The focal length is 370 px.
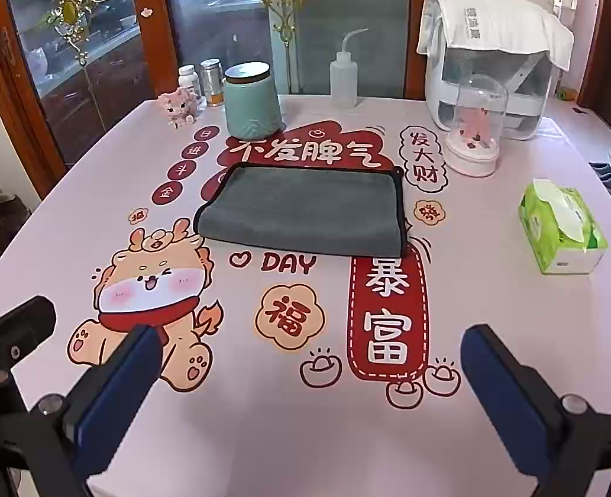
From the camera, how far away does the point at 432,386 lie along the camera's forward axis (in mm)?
353

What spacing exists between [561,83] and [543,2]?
2911 mm

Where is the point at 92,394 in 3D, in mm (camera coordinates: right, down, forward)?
(-54, 38, 75)

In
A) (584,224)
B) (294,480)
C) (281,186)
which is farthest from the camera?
(281,186)

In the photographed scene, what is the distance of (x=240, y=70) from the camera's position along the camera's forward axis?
63.3 cm

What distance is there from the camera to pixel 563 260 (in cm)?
40.5

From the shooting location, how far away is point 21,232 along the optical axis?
0.558m

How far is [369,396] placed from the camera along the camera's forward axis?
35.2 cm

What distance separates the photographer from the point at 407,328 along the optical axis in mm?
404

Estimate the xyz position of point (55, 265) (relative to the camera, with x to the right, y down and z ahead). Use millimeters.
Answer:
(-413, 37, 496)

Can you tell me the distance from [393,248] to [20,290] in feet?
1.939

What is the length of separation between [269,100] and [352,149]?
0.611ft

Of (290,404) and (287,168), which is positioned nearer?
(290,404)

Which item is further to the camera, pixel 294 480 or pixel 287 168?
pixel 287 168

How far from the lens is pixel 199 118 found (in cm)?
78.8

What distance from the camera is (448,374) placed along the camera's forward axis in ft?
1.181

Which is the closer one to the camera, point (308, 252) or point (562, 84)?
point (308, 252)

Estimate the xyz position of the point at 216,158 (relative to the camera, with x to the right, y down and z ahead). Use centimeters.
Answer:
(-17.1, -17.1, 66.7)

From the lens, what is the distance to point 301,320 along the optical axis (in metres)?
0.421

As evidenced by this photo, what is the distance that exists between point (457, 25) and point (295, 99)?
0.432 metres

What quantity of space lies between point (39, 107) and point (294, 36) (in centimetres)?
101.8

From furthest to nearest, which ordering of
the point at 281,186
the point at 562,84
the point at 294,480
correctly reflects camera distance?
the point at 562,84 > the point at 281,186 > the point at 294,480

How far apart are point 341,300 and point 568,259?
32.1 centimetres
